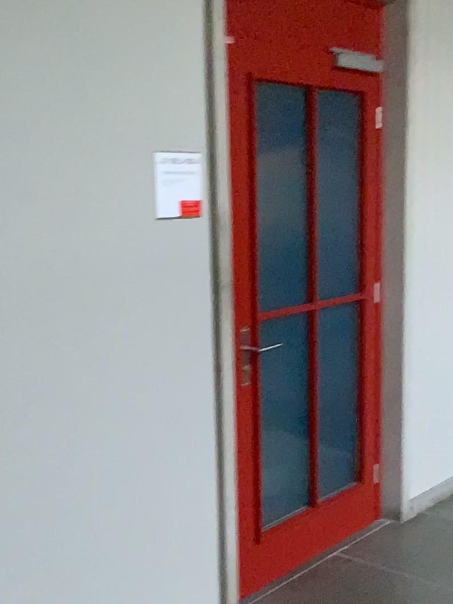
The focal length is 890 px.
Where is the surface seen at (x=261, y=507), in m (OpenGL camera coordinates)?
(0.17, -0.99, -4.27)

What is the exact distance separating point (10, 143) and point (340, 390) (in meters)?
2.35

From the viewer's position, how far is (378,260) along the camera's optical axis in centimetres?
404

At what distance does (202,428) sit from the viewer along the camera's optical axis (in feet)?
10.3

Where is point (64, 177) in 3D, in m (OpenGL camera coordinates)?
(-0.46, 0.36, -2.59)

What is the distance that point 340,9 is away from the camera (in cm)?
374

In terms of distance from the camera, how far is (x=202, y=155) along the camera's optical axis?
9.95 ft

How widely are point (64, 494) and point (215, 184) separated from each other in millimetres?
1154

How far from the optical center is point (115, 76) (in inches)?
107

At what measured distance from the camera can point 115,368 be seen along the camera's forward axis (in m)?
2.79

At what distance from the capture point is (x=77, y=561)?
2.72 meters

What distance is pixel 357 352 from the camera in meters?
4.19

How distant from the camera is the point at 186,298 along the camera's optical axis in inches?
120

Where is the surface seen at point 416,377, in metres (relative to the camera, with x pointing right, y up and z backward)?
(0.94, -0.38, -4.39)
